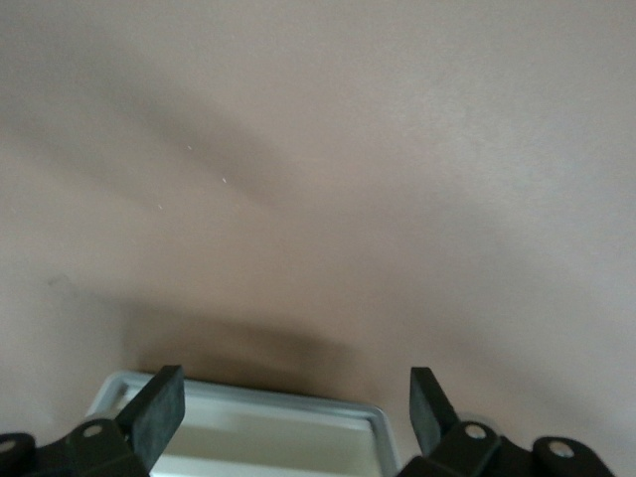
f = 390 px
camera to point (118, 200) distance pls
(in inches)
12.3 in
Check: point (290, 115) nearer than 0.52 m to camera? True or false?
true
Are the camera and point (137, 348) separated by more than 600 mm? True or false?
false
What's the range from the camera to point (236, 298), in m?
0.357 m
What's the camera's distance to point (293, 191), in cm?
31.4 cm
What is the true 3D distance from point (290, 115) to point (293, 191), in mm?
59 mm
